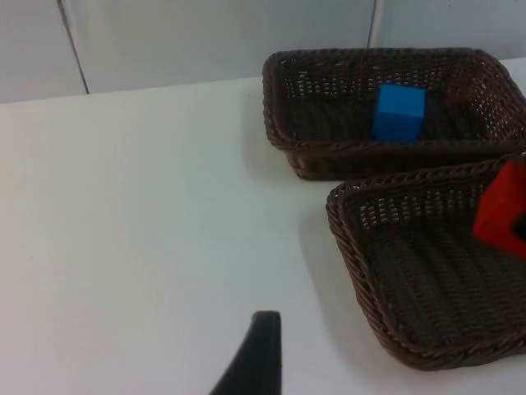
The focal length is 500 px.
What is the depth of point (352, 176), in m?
0.565
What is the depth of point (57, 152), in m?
0.610
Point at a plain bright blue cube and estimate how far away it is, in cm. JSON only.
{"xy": [399, 117], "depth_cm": 55.3}
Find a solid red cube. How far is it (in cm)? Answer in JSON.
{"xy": [499, 221], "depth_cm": 39.4}
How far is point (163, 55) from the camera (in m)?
0.671
